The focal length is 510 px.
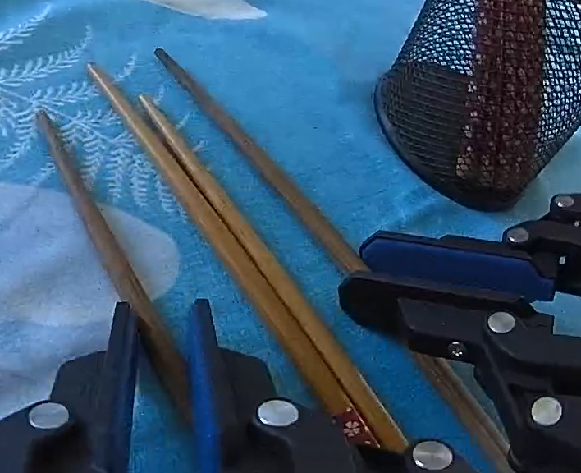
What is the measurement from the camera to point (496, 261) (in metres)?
0.13

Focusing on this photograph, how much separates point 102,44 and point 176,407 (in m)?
0.14

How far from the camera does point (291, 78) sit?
0.645ft

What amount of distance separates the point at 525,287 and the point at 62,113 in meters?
0.15

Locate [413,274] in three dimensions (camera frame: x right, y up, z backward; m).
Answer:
(0.036, -0.011, -0.145)

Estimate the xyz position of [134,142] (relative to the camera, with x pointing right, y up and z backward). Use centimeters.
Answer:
(-5.0, 3.0, -15.5)

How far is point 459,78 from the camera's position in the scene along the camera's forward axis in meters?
0.17

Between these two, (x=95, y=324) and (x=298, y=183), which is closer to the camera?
(x=95, y=324)

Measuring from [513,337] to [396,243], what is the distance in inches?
1.94

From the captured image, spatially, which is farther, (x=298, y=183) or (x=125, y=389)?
(x=298, y=183)

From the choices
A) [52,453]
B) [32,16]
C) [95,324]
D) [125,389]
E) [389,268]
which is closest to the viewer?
[52,453]

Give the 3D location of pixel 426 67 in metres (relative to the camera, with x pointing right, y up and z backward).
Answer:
(0.053, 0.061, -0.178)

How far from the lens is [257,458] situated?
3.00 inches

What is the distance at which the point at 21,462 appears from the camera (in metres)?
0.06

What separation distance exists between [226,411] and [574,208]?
125mm

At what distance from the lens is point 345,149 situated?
185mm

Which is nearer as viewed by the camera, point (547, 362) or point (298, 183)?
point (547, 362)

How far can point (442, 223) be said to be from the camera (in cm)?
18.1

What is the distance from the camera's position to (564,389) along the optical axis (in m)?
0.10

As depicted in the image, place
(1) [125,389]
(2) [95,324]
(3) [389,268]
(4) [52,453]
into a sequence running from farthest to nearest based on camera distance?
(3) [389,268], (2) [95,324], (1) [125,389], (4) [52,453]

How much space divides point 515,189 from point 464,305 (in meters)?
0.09

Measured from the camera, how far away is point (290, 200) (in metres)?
0.16

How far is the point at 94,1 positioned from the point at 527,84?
176mm
